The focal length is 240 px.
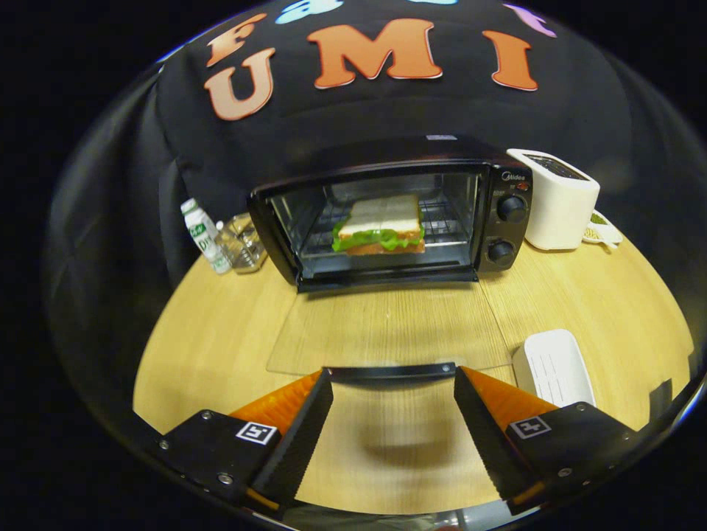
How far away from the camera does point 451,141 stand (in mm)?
278

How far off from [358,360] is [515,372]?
6.90 inches

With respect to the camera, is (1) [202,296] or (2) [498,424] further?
(1) [202,296]

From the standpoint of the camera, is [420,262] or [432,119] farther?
[432,119]

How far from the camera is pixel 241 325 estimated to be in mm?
333

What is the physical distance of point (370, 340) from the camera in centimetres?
26.9

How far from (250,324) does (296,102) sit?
0.652 metres

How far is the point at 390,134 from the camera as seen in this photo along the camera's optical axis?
1.830 feet

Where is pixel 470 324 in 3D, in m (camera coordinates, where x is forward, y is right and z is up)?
(0.253, 0.136, -0.080)

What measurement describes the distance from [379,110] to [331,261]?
0.499 metres

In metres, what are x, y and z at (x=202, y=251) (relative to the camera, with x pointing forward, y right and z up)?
(0.416, -0.307, 0.036)

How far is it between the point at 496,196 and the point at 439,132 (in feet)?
1.534

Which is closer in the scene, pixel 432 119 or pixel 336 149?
pixel 336 149

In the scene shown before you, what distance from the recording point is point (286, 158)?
26.33 inches

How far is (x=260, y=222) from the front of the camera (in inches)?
10.49

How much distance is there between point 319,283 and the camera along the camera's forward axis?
329mm

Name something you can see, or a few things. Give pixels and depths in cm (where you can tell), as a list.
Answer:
- sandwich (381, 225): 27.4 cm
- wire rack (446, 222)
- white toaster (557, 199): 23.4 cm
- small white bottle (205, 236): 39.7 cm
- wooden table (219, 324): 34.7 cm
- small dish (604, 230)

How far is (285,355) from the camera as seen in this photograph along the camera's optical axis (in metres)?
0.277
